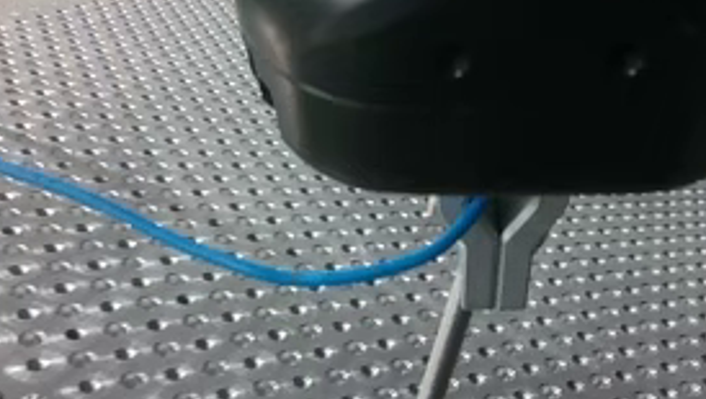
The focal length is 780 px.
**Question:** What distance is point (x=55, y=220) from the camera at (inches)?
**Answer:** 14.0 in

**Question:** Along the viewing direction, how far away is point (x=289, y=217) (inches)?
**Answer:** 15.7 in

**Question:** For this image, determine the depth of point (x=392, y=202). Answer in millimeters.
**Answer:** 438 mm

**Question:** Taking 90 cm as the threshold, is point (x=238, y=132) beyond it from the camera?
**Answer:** nope

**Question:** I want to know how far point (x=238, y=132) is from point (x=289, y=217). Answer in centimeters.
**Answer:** 10.0 cm

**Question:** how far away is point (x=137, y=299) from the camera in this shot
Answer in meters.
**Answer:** 0.319 m

